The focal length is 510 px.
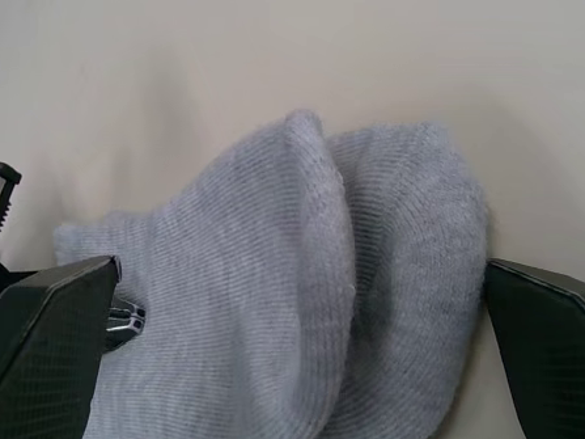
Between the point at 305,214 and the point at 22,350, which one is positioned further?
the point at 305,214

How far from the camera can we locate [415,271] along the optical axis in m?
0.095

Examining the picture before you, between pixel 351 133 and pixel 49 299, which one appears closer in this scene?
pixel 49 299

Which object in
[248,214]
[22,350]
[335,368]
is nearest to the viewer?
[22,350]

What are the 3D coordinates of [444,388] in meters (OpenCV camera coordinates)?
(0.028, 0.032, 0.096)

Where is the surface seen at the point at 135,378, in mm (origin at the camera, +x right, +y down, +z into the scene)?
(-51, 51, 162)

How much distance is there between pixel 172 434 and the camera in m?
0.140

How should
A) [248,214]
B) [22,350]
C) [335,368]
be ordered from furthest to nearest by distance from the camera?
[248,214] > [335,368] > [22,350]

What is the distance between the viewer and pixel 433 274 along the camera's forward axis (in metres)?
0.094

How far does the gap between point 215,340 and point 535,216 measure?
0.284 ft

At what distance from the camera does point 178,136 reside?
0.226m

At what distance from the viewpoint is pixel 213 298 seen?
0.145 m

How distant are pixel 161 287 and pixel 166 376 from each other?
0.029 m

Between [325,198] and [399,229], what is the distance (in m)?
0.018

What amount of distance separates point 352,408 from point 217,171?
0.070 meters

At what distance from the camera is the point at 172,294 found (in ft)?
0.527

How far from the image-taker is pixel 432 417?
96 mm

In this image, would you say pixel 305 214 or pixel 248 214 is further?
pixel 248 214

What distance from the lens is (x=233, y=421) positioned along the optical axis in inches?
4.87

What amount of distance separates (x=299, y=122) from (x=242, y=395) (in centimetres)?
6.6

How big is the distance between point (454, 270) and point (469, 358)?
1.9 centimetres

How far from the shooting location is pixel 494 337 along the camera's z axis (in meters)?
0.097

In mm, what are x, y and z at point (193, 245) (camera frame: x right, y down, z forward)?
(-30, 8, 154)
